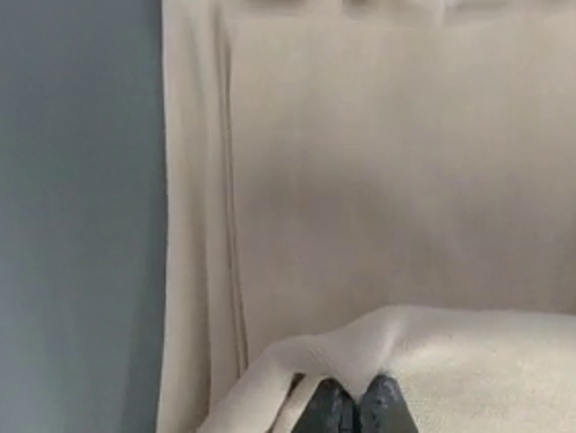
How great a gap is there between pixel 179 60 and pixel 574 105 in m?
0.156

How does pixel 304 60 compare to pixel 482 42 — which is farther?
pixel 482 42

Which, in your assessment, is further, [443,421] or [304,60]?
[304,60]

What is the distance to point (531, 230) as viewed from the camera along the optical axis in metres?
0.306

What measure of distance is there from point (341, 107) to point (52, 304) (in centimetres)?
10.8

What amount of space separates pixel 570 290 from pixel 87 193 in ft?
0.642

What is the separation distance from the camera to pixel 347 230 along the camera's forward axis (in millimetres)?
271

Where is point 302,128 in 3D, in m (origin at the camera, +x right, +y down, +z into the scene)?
(0.005, -0.027, 0.257)

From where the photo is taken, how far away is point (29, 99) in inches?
8.97

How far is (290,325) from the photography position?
0.262 meters

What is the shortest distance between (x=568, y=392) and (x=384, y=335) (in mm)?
52

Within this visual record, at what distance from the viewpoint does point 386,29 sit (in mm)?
260

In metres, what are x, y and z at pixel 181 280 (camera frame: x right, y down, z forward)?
(-0.032, 0.020, 0.245)

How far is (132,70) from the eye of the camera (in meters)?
0.238

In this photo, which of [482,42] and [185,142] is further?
[482,42]

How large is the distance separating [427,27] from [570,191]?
0.314ft

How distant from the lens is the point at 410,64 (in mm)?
269

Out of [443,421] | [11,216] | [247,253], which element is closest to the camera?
[443,421]

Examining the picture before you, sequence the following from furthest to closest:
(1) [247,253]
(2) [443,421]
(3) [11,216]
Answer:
(1) [247,253]
(3) [11,216]
(2) [443,421]

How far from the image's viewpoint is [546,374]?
0.542ft

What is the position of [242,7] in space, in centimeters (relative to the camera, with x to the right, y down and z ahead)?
(-1.3, -6.0, 24.0)

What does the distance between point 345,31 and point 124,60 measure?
6.8 cm

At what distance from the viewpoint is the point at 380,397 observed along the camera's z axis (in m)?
0.127
